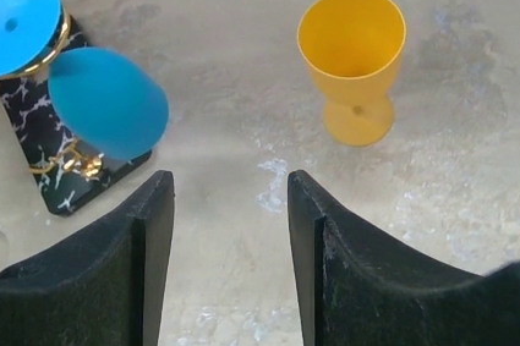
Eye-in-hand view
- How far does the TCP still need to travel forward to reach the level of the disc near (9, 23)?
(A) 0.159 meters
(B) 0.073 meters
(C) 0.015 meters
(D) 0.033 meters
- A
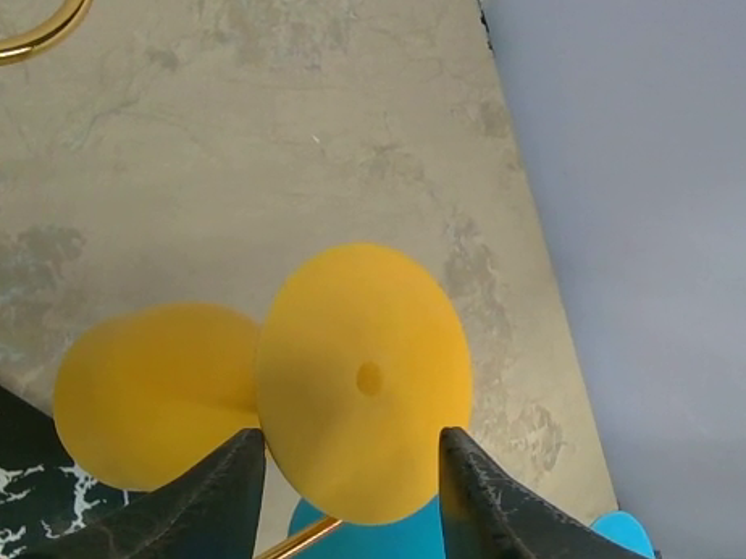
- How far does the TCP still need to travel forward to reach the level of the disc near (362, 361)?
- 0.022 meters
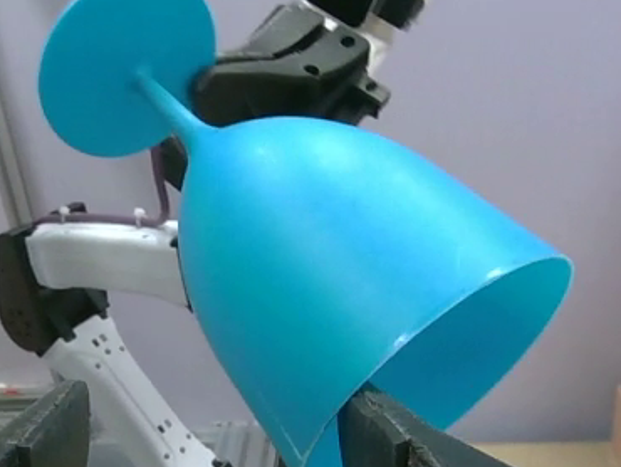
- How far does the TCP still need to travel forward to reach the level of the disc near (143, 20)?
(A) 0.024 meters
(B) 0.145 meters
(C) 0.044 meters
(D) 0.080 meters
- B
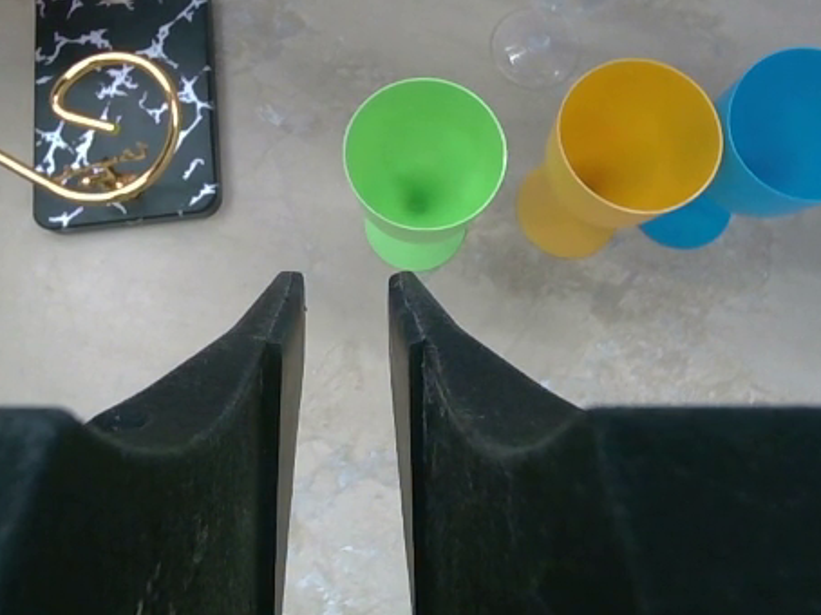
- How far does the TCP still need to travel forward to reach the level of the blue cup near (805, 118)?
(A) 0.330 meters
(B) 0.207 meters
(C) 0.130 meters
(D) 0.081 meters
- B
